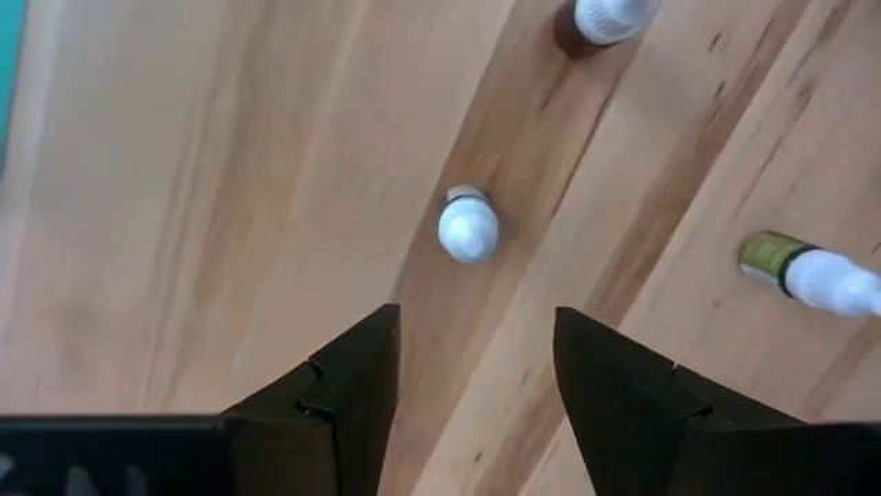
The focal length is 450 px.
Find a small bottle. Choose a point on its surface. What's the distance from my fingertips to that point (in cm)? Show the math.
Where the fingertips would meet: at (485, 330), depth ≈ 11.0 cm
Small bottle: at (815, 274), depth ≈ 13.6 cm
Forward = object depth - fingertip depth = 13.6 - 11.0 = 2.6 cm
Right of the fingertips ≈ 10.5 cm
Down from the fingertips ≈ -1.2 cm
Distance = √(forward² + right² + down²) = √(2.6² + 10.5² + (-1.2)²) = 10.9 cm
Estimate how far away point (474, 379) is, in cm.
18.5
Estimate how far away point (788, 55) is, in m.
0.149
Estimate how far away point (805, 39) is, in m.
0.148
